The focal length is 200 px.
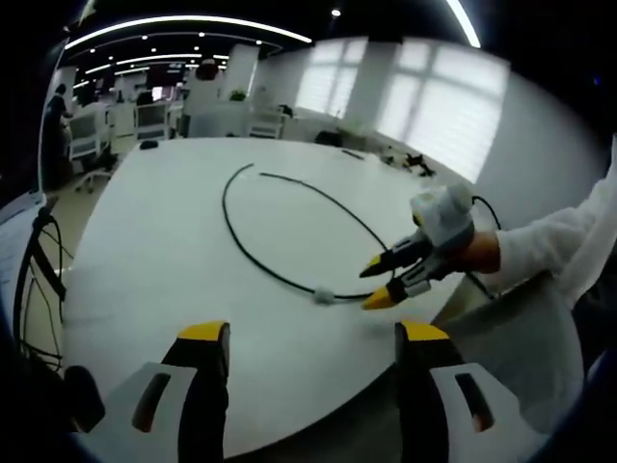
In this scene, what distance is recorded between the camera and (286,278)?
0.327 meters

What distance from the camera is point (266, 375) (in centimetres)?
19.2

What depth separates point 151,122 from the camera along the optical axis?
1.611 meters

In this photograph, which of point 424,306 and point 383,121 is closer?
point 424,306

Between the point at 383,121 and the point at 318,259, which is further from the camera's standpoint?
the point at 383,121

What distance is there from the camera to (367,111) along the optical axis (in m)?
2.559

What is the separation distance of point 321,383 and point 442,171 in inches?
98.69

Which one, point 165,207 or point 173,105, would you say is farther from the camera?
point 173,105

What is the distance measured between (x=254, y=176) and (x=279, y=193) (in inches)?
5.28

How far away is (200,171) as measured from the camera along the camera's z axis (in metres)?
0.568

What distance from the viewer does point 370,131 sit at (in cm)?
262.0

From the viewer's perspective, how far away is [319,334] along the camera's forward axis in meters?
0.258

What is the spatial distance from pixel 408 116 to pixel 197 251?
2.779 m

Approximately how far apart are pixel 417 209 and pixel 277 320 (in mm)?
231

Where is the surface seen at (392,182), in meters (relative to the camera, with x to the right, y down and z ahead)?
(0.458, -0.282, 1.056)

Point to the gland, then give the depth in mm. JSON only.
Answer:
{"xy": [325, 294], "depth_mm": 301}

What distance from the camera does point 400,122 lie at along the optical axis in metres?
2.228

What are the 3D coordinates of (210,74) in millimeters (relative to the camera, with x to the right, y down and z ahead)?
(-1267, -1997, 1754)
